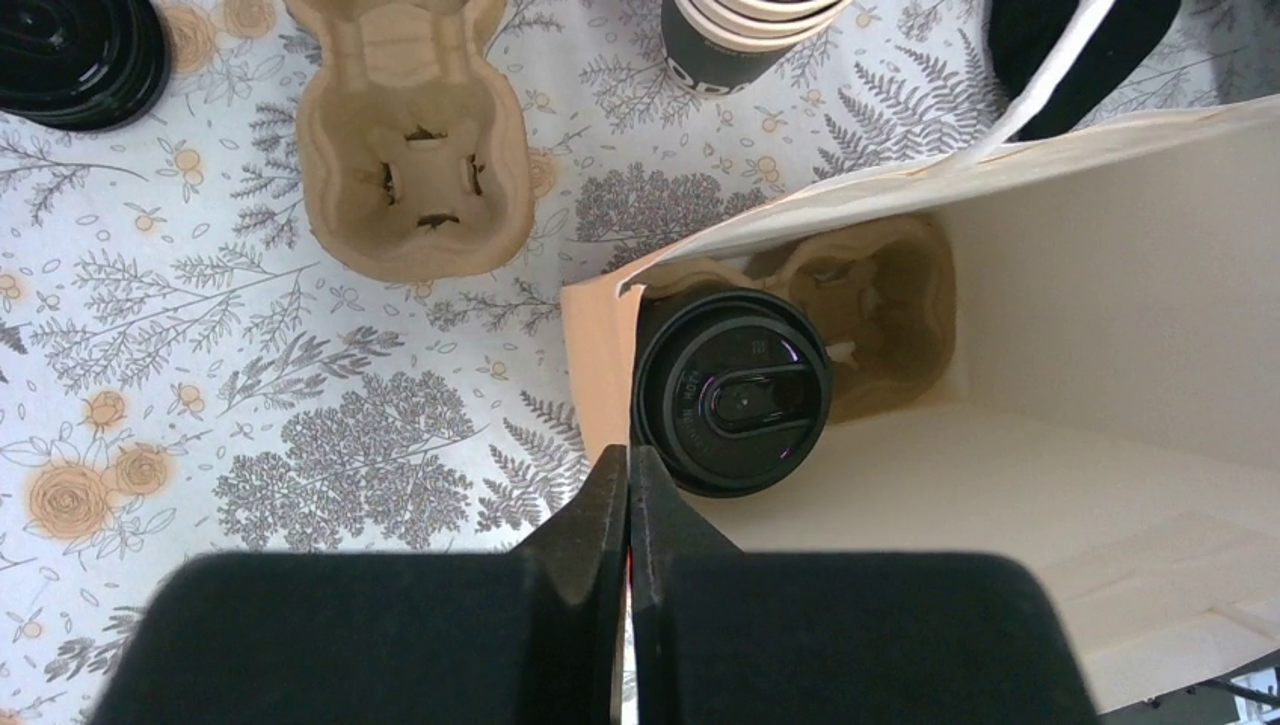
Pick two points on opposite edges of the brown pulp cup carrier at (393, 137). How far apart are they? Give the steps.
True size ≈ 10.3 cm
Endpoints: (299, 145), (522, 127)
Apparent size = √((522 - 299)² + (145 - 127)²) = 224 px
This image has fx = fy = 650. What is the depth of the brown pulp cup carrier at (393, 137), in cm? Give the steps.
Depth = focal length × true size / apparent size = 650 × 10.3 / 224 = 29.9 cm
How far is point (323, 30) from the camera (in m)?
0.297
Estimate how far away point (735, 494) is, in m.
0.275
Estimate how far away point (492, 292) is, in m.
0.383
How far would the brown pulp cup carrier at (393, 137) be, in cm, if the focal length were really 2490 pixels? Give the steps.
Depth = focal length × true size / apparent size = 2490 × 10.3 / 224 = 114.5 cm
